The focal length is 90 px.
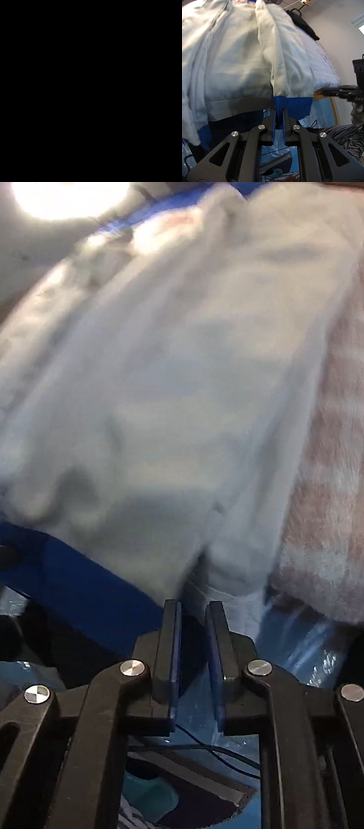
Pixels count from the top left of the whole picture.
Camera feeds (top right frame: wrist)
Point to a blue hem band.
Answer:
[292, 106]

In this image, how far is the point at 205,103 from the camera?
0.103m

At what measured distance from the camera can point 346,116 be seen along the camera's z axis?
0.836 metres

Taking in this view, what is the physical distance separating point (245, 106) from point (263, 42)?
13.2 cm

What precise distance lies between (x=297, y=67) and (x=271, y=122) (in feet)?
0.394

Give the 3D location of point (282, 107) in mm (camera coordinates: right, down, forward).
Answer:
(14, 24, 120)

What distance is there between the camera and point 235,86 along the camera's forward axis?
0.416 feet

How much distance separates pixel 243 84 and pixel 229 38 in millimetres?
113

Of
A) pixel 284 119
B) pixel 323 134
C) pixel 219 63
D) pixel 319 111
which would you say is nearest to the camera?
pixel 323 134

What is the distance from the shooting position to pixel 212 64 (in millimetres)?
112

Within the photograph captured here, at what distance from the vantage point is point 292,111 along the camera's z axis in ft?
0.478

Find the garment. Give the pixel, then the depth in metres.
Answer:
(236, 58), 0.143 metres

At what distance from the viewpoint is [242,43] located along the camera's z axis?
0.515ft

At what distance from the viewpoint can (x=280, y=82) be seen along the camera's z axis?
0.131 m

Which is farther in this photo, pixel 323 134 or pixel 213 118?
pixel 213 118

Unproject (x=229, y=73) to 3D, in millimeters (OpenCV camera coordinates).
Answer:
(-70, -27, 125)

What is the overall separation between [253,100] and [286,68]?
0.083m

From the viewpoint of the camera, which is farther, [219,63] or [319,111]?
[319,111]

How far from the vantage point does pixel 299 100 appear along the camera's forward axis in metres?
0.155
